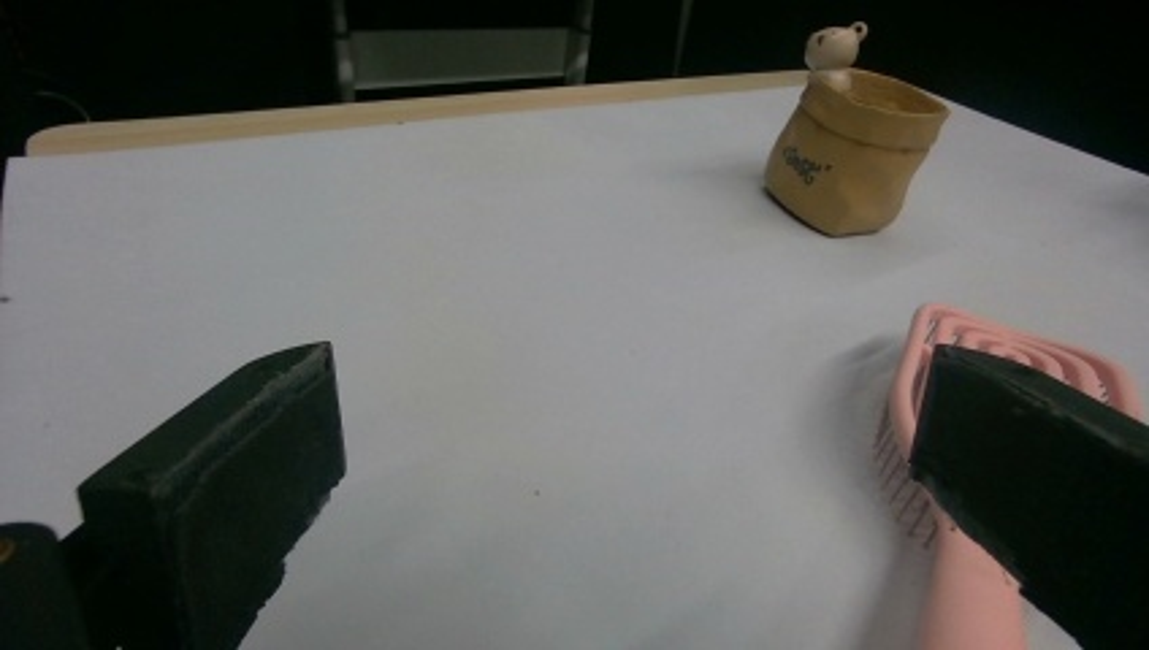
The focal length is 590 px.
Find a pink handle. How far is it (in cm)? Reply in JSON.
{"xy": [971, 616], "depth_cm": 14.6}
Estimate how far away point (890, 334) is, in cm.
28.6
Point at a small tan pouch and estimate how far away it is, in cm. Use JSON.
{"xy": [860, 134], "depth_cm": 31.6}
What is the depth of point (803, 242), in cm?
34.6
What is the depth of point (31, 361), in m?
0.199
